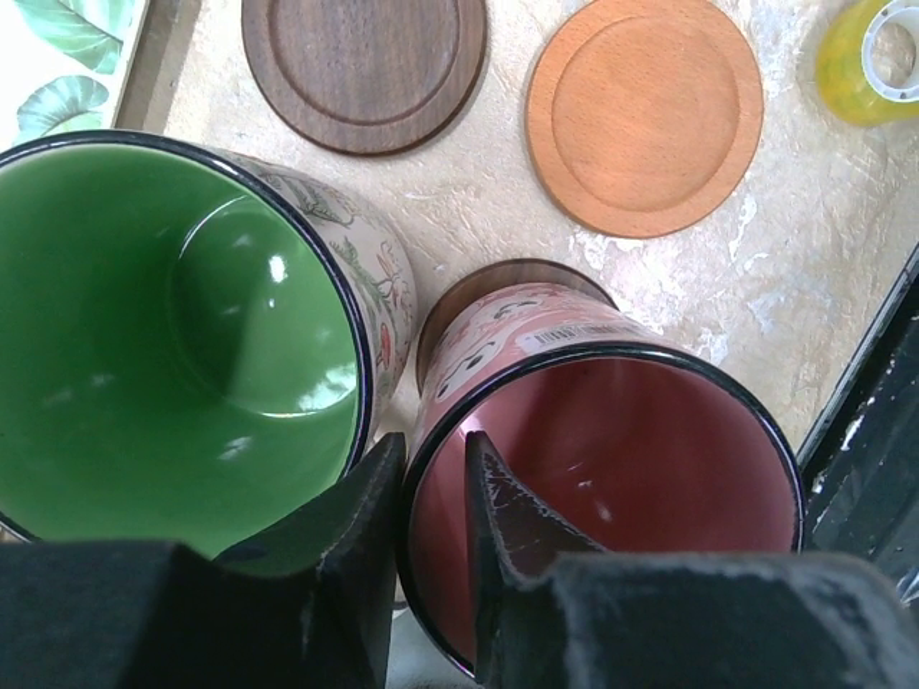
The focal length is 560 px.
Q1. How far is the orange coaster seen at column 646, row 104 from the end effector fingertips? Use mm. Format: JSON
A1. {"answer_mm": 156}

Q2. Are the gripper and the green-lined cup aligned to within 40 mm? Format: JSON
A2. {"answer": false}

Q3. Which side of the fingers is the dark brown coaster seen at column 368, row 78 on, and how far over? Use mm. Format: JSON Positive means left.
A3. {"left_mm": 28}

